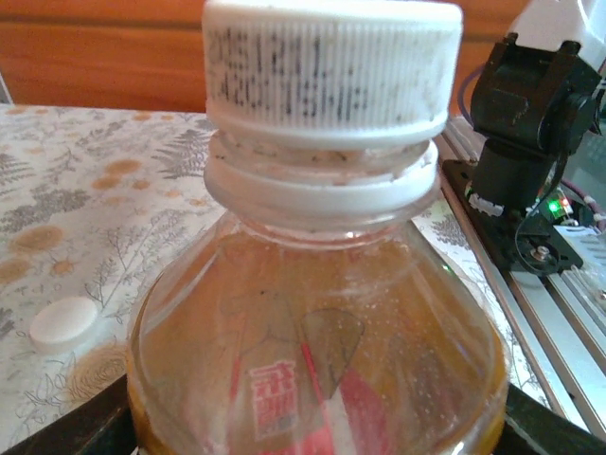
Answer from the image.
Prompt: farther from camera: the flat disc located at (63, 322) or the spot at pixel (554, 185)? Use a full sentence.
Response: Checking the flat disc located at (63, 322) against the spot at pixel (554, 185), the farther from the camera turns out to be the spot at pixel (554, 185).

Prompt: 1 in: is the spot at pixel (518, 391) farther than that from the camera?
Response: yes

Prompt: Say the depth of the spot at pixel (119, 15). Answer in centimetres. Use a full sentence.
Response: The spot at pixel (119, 15) sits 56.9 cm from the camera.

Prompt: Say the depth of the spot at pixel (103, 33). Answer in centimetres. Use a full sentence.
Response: From the viewpoint of this photo, the spot at pixel (103, 33) is 58.6 cm away.

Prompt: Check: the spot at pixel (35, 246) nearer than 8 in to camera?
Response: no

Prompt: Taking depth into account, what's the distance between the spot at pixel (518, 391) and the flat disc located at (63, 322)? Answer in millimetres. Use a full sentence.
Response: A string stretched from the spot at pixel (518, 391) to the flat disc located at (63, 322) would measure 260 mm.

